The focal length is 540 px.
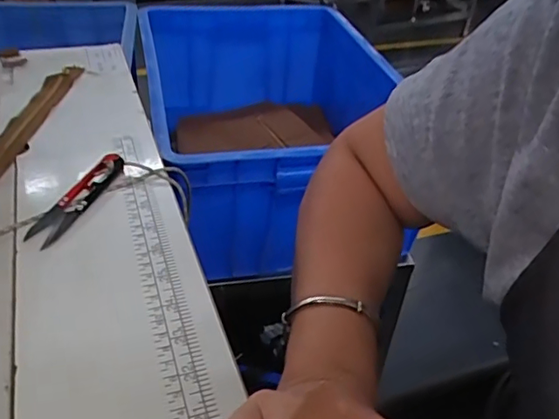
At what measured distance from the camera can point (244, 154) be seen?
58.3 centimetres

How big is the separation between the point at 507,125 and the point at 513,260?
0.074 metres

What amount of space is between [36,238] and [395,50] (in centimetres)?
246.9

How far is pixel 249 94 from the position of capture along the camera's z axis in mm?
1099

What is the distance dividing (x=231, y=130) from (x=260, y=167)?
1.220 ft

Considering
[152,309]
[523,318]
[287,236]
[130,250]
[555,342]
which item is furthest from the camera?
[287,236]

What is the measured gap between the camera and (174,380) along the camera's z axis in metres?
0.284

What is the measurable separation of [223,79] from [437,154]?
751mm

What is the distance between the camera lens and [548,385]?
257 mm

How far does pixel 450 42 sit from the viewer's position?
8.671 feet

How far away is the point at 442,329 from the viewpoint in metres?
1.177

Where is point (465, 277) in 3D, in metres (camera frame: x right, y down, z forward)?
(0.401, 0.146, 1.176)

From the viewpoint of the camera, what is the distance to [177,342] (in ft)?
0.994

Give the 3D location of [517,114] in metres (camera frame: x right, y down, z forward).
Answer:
(0.126, -0.050, 0.291)

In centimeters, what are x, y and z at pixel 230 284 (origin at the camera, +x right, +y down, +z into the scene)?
(-6.5, 9.8, 71.1)

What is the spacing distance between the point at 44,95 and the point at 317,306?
34.9cm

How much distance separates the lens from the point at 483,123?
315mm

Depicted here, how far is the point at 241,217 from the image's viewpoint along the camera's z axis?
2.125 feet

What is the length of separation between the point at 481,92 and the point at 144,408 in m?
0.251

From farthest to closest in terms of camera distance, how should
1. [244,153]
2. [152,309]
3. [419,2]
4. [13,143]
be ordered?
[419,2], [244,153], [13,143], [152,309]

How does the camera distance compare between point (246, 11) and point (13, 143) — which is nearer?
point (13, 143)

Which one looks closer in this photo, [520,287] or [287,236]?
[520,287]
